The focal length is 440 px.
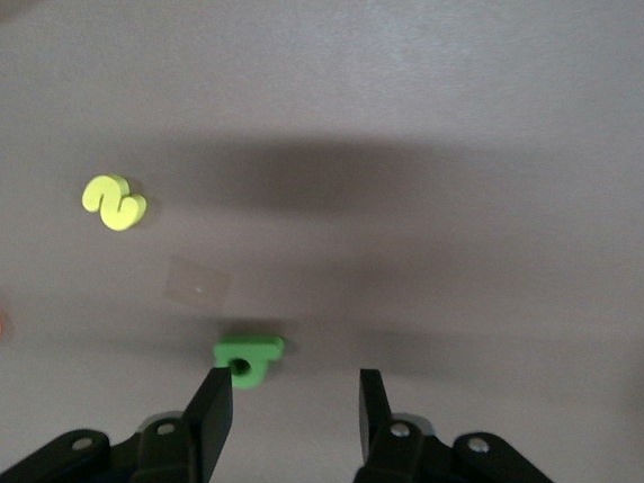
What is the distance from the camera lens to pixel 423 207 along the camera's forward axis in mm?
187

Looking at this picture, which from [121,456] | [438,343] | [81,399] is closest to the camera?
[121,456]

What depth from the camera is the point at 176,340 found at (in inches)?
8.60

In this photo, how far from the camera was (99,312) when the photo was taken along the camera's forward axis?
0.218m

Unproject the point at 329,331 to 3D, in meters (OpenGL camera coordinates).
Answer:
(0.004, -0.043, -0.209)

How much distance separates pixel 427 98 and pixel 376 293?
0.087 m

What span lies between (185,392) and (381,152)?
0.156 metres

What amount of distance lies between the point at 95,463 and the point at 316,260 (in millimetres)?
117

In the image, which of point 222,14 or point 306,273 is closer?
point 222,14

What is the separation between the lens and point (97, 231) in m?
0.206

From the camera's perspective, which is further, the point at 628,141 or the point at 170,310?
the point at 170,310

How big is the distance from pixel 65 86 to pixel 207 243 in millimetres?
91

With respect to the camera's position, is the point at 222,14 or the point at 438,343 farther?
the point at 438,343

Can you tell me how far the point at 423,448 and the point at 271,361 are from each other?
11.7 centimetres

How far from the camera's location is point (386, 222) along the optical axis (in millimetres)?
191

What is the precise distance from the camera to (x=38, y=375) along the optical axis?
9.18 inches

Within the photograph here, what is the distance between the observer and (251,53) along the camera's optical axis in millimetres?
176

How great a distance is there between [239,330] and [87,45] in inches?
5.61

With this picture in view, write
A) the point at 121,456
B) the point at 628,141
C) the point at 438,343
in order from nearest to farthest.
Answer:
the point at 121,456
the point at 628,141
the point at 438,343

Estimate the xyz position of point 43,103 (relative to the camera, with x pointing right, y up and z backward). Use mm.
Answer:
(-123, 61, -191)

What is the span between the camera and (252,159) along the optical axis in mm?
189

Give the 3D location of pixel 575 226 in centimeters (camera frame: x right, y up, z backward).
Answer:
(10.8, 0.6, -18.3)

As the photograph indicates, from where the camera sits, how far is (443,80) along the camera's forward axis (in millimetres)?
172
